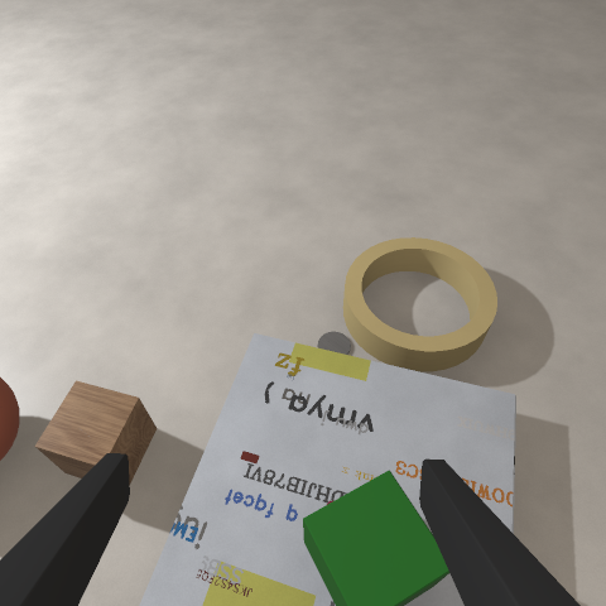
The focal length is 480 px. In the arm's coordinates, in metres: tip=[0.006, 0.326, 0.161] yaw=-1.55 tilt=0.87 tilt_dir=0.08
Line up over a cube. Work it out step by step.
Cube: pixel (374, 547)
Where the gripper would land, going straight down: (289, 562)
Error right in the picture ≈ 0.035 m
Error up in the picture ≈ -0.002 m
Picture right, in the arm's axes = (cos(yaw), sin(yaw)) = (cos(-1.55), sin(-1.55)) = (0.021, -1.000)
Picture up, in the arm's axes = (-sin(yaw), cos(yaw)) = (1.000, 0.021)
Move = error right × picture right + error up × picture up = 0.035 × (0.021, -1.000) + (-0.002) × (1.000, 0.021) = (-0.001, -0.035) m
Target = tip + move = (0.006, 0.326) + (-0.001, -0.035) = (0.005, 0.291) m
Length of the move = √((-0.001)² + (-0.035)²) = 0.035 m
Already lined up (within 0.02 m)? 0.035 ≥ 0.02, so no
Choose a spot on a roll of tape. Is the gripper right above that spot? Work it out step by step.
Roll of tape: pixel (437, 267)
Where the gripper would land, going straight down: (289, 562)
Error right in the picture ≈ 0.107 m
Error up in the picture ≈ 0.194 m
Picture right, in the arm's axes = (cos(yaw), sin(yaw)) = (cos(-1.55), sin(-1.55)) = (0.021, -1.000)
Picture up, in the arm's axes = (-sin(yaw), cos(yaw)) = (1.000, 0.021)
Move = error right × picture right + error up × picture up = 0.107 × (0.021, -1.000) + 0.194 × (1.000, 0.021) = (0.196, -0.103) m
Target = tip + move = (0.006, 0.326) + (0.196, -0.103) = (0.202, 0.223) m
Length of the move = √(0.196² + (-0.103)²) = 0.221 m
Lined up (within 0.02 m)? 0.221 ≥ 0.02, so no
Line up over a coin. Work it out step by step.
Coin: pixel (335, 342)
Where the gripper would land, going straight down: (289, 562)
Error right in the picture ≈ 0.030 m
Error up in the picture ≈ 0.135 m
Picture right, in the arm's axes = (cos(yaw), sin(yaw)) = (cos(-1.55), sin(-1.55)) = (0.021, -1.000)
Picture up, in the arm's axes = (-sin(yaw), cos(yaw)) = (1.000, 0.021)
Move = error right × picture right + error up × picture up = 0.030 × (0.021, -1.000) + 0.135 × (1.000, 0.021) = (0.136, -0.027) m
Target = tip + move = (0.006, 0.326) + (0.136, -0.027) = (0.142, 0.299) m
Length of the move = √(0.136² + (-0.027)²) = 0.139 m
Already lined up (within 0.02 m)? 0.139 ≥ 0.02, so no
